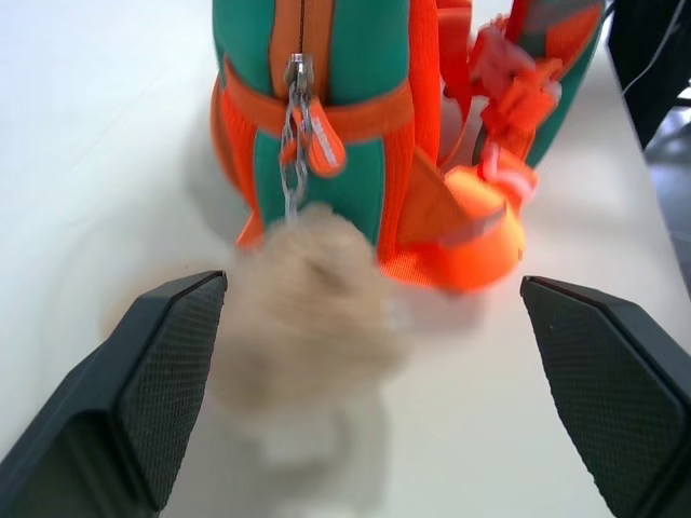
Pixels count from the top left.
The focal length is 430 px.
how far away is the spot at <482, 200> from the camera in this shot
18.8 cm

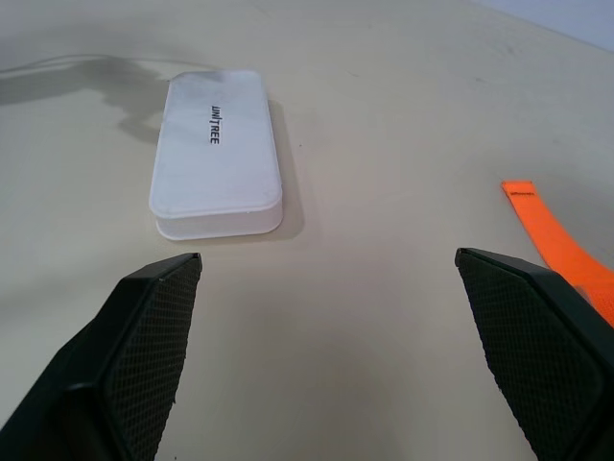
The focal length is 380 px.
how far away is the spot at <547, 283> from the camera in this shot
7.0 cm

